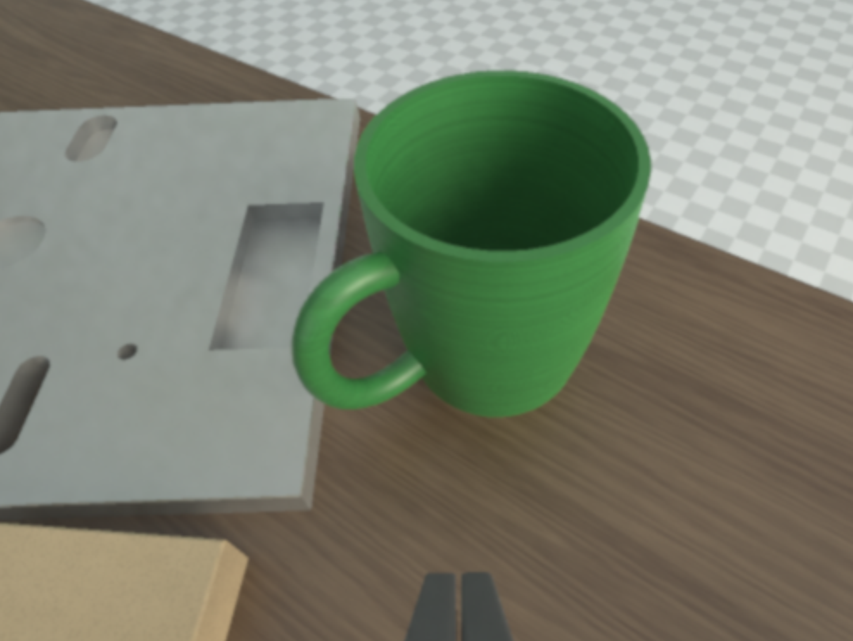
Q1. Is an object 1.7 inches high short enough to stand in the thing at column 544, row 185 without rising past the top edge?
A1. yes

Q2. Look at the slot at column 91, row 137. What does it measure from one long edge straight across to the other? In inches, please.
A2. approximately 0.8 inches

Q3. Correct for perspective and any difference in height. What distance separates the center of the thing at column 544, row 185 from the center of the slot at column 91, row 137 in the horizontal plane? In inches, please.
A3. approximately 9.1 inches

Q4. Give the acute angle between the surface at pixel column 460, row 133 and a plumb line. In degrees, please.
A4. approximately 1°

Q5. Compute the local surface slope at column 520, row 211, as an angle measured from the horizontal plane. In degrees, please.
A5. approximately 85°

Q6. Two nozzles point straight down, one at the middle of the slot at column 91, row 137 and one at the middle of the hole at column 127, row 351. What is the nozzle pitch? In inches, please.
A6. approximately 5.6 inches

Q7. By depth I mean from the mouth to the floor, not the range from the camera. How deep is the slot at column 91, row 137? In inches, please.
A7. approximately 0.3 inches

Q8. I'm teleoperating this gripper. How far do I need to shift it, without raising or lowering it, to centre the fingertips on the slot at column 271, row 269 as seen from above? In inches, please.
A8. approximately 6.0 inches

